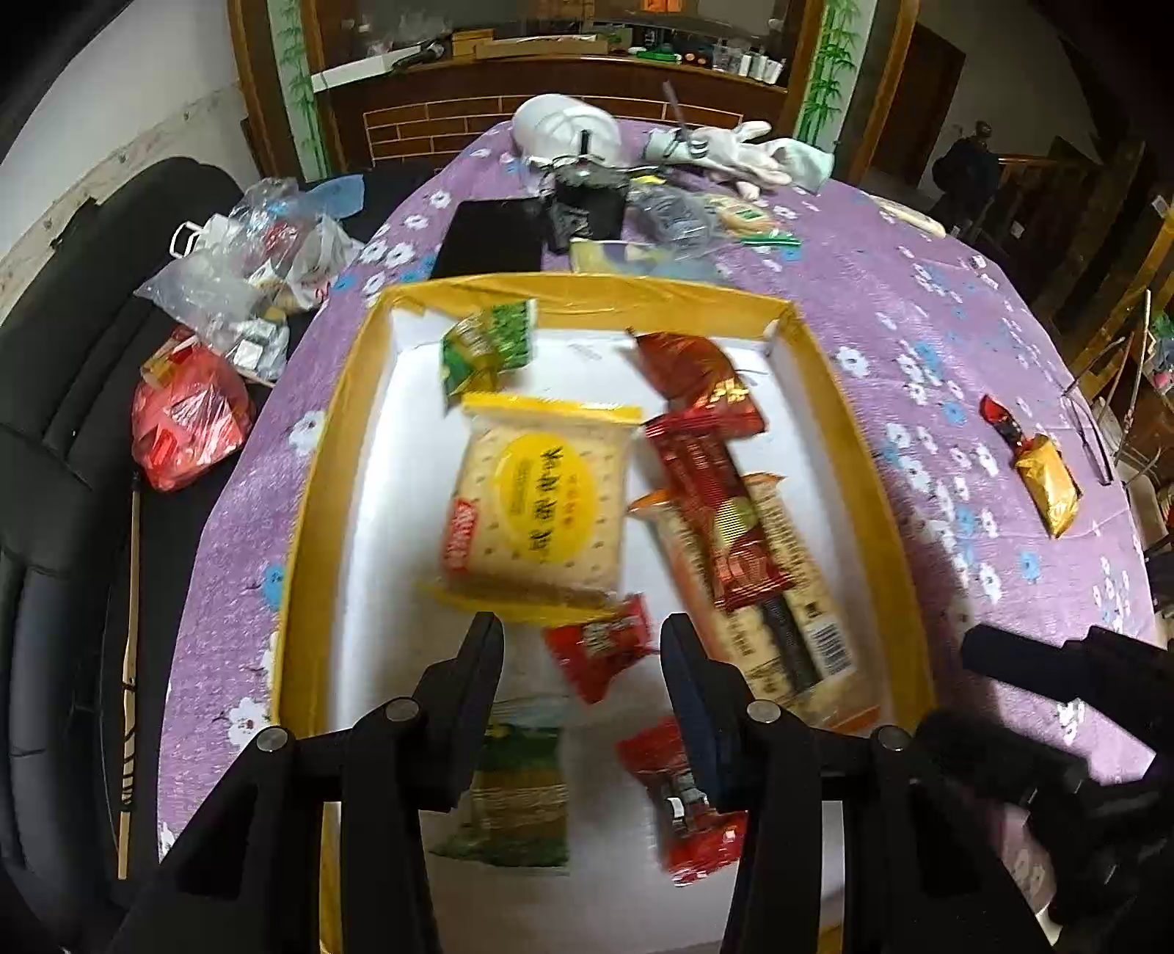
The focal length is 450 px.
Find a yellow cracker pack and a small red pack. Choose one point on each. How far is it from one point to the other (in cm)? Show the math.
Yellow cracker pack: pixel (539, 500), depth ≈ 17.4 cm
Small red pack: pixel (602, 649), depth ≈ 15.6 cm
Difference across the image ≈ 5.8 cm
Depth difference = 17.4 - 15.6 = 1.8 cm
Straight-line distance = √(difference across the image² + depth difference²) = √(5.8² + 1.8²) = 6.1 cm
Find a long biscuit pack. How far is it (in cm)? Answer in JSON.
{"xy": [751, 645], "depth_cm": 15.2}
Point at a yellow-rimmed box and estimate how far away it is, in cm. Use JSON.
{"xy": [587, 293], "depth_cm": 21.9}
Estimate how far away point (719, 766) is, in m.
0.068
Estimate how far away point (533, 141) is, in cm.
31.6
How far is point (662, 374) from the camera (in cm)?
21.5
